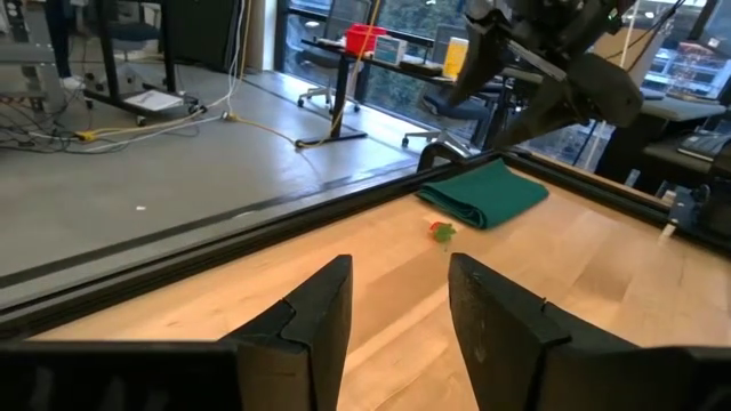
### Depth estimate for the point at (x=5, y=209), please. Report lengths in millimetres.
Roughly 1635 millimetres.

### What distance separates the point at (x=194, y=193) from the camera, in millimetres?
Roughly 2045 millimetres.

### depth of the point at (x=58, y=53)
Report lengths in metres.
Roughly 2.626 metres.

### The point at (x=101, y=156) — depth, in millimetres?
Roughly 2203 millimetres.

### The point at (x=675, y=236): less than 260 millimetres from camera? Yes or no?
No.

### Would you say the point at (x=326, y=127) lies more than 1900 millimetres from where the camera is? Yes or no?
Yes.

